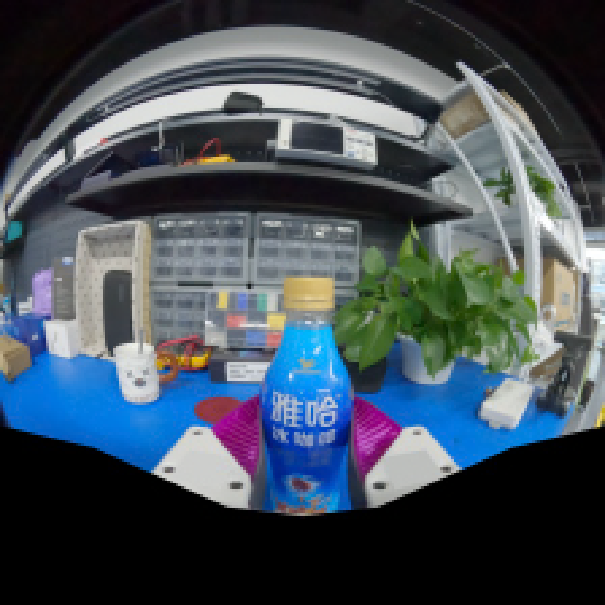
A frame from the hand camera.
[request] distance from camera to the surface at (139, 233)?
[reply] approximately 0.351 meters
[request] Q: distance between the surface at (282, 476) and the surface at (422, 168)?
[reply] approximately 0.756 meters
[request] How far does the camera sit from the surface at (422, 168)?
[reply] approximately 0.550 meters
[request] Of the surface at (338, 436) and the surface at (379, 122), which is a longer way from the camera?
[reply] the surface at (379, 122)
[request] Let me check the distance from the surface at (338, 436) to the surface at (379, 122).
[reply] approximately 0.882 meters
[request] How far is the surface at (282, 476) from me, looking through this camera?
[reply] approximately 0.105 meters
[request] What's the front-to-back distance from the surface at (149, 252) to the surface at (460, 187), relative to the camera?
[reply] approximately 0.211 meters
